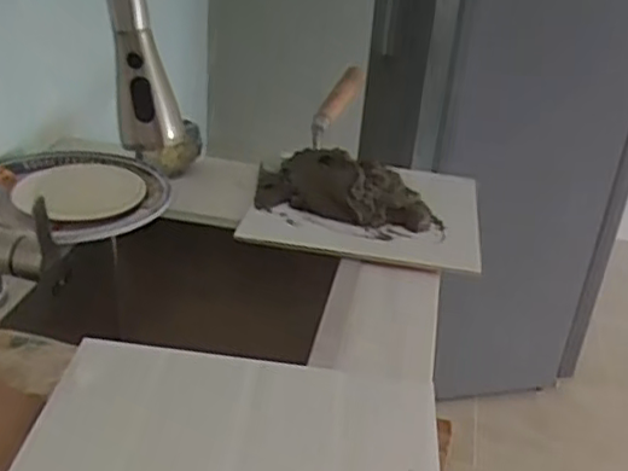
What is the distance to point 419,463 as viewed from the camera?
22.05 inches

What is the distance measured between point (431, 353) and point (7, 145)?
139.2 centimetres

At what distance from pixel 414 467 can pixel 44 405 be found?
28.5 centimetres

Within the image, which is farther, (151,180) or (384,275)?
(151,180)

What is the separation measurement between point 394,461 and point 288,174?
1.846 ft

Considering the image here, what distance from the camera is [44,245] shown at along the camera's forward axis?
706 mm

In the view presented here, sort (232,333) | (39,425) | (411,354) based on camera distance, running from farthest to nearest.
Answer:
(232,333) > (411,354) > (39,425)

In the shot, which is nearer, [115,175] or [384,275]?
[384,275]

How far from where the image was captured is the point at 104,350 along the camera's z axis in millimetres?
628

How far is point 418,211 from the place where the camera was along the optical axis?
100.8 cm

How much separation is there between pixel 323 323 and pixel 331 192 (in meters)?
0.25

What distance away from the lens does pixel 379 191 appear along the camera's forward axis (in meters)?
1.02

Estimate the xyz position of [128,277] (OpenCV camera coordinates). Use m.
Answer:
(-0.222, 0.050, 0.905)

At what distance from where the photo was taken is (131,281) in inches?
35.60

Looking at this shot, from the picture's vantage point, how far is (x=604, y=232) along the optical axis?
8.080 feet

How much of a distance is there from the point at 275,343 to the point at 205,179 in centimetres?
35.2

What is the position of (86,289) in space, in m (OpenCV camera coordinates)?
(-0.265, 0.063, 0.882)

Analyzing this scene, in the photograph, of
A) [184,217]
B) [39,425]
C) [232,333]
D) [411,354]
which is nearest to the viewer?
[39,425]

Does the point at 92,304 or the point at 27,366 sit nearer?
the point at 27,366

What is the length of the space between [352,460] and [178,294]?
0.39m

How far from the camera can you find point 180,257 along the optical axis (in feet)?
2.98

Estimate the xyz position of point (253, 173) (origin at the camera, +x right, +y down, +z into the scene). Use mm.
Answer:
(-87, -89, 1072)

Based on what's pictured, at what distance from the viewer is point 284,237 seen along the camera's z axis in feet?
3.04
